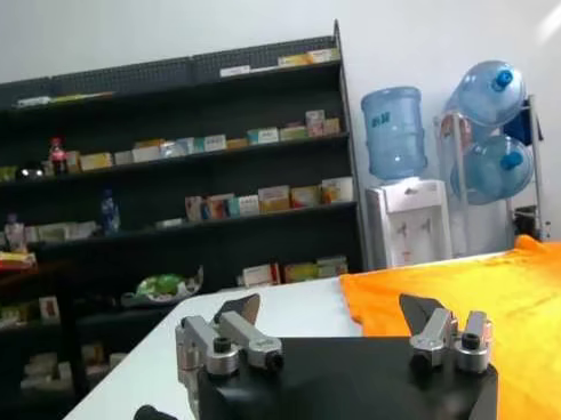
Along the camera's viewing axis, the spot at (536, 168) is 5.0 feet out.
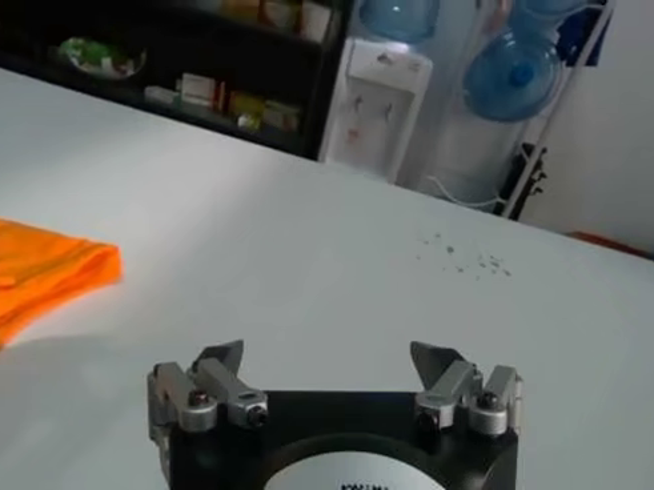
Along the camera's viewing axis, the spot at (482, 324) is 1.4 feet out.
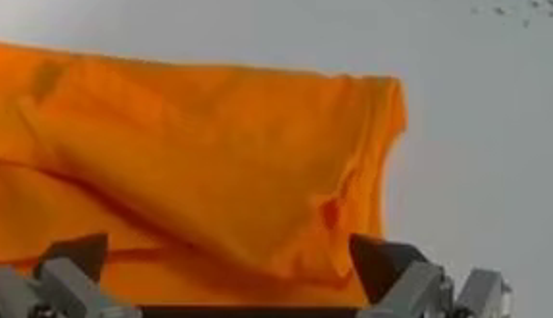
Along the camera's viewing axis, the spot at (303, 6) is 1.5 feet out.
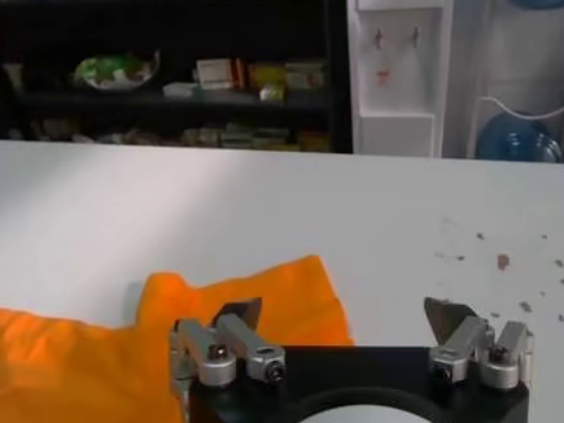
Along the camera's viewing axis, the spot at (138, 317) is 1.0 feet out.
